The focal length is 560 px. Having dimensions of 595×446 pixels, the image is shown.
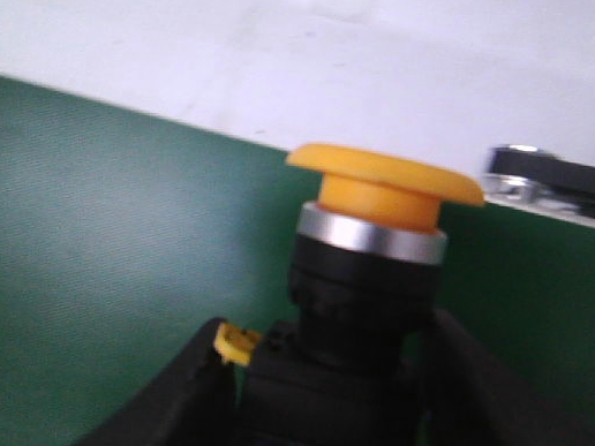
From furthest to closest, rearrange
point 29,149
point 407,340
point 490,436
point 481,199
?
point 29,149 → point 407,340 → point 481,199 → point 490,436

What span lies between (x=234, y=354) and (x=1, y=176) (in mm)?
131

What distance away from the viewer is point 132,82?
24.6cm

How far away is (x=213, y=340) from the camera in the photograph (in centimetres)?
10.2

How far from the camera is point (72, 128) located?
19.0 cm

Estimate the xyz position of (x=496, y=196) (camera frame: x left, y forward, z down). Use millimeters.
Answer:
(-78, 217, -10)

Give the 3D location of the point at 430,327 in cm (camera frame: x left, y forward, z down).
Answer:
(-2.6, 10.8, 2.0)

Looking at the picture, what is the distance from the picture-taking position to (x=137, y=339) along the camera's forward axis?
190 mm

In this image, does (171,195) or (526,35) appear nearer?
(171,195)

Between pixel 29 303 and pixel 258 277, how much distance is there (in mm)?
74

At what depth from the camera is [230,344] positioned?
0.10 metres

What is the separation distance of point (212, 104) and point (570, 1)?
0.574 ft

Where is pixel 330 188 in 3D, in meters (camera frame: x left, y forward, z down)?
(-0.006, 0.100, -0.006)

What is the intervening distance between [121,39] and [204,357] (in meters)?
0.19

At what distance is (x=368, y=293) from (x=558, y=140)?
19.8 cm

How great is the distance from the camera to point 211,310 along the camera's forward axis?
0.19m

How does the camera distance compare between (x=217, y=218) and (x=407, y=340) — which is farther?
(x=217, y=218)

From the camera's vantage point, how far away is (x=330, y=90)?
251 mm

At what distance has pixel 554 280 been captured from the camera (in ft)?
0.63

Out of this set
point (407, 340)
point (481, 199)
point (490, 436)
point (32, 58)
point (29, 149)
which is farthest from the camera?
point (32, 58)

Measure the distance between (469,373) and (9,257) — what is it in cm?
15.8

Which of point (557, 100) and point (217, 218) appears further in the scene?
point (557, 100)

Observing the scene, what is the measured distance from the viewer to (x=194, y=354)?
0.320 feet
